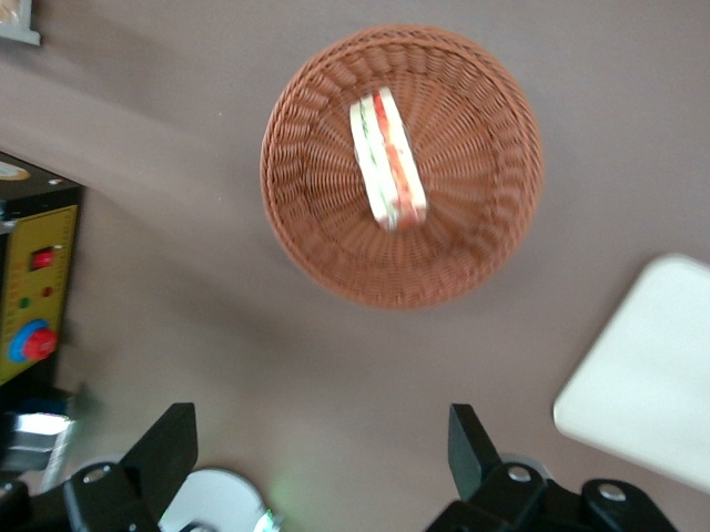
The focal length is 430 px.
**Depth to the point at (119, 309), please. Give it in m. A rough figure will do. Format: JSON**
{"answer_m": 0.60}

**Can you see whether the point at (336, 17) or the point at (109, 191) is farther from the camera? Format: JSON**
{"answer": "point at (109, 191)"}

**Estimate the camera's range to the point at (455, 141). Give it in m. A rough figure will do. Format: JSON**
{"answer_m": 0.47}

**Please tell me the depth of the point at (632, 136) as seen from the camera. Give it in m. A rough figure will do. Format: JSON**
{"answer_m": 0.47}

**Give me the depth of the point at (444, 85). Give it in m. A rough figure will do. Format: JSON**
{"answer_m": 0.46}

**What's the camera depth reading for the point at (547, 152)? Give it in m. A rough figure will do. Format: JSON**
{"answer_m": 0.48}

